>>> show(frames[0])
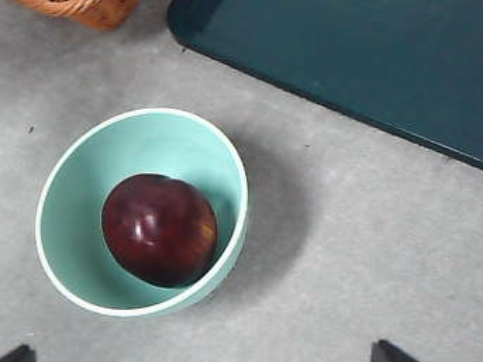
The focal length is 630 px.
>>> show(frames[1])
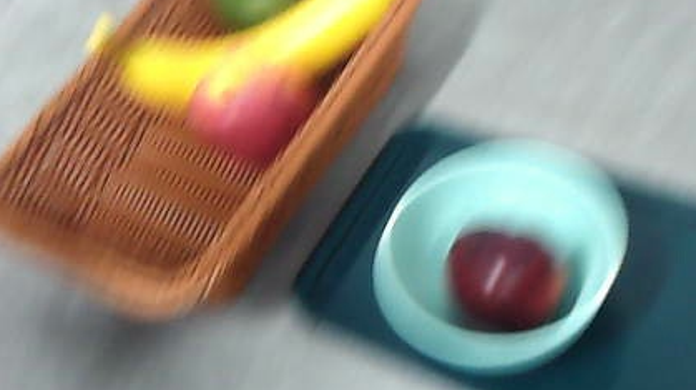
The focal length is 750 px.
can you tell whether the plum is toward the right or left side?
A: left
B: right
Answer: B
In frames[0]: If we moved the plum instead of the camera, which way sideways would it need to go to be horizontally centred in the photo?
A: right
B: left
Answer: A
